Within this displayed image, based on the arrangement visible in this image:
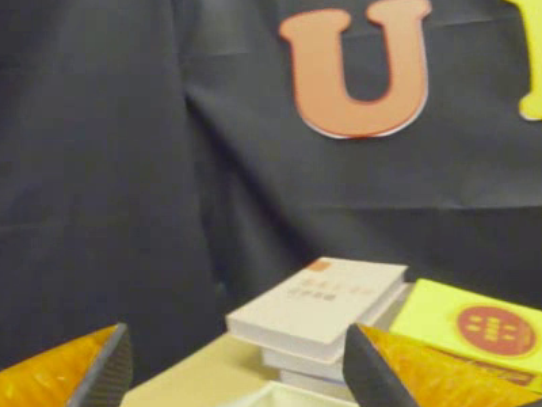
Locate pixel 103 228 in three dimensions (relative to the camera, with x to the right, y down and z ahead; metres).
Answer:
(-0.363, 0.072, 0.909)

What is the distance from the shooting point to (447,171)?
790 millimetres

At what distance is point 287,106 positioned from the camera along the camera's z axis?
931 millimetres

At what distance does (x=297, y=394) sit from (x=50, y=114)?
2.509ft

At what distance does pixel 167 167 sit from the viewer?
992 mm

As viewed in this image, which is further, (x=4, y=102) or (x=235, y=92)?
(x=235, y=92)

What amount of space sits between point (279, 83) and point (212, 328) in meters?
0.738

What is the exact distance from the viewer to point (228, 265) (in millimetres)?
1104

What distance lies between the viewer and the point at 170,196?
100.6 cm

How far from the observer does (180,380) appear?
0.602 meters

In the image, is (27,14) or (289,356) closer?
(289,356)

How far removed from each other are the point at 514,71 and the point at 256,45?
56.1cm

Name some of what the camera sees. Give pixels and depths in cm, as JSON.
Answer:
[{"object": "yellow book", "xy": [488, 330], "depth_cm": 51.3}]

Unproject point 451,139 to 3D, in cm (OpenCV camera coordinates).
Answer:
(34.5, -12.9, 77.2)

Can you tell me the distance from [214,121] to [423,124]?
1.545ft

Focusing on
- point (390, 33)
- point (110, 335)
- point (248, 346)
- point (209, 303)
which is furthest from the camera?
point (209, 303)

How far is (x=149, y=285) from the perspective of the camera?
0.992m

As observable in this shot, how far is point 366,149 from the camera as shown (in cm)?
86.5
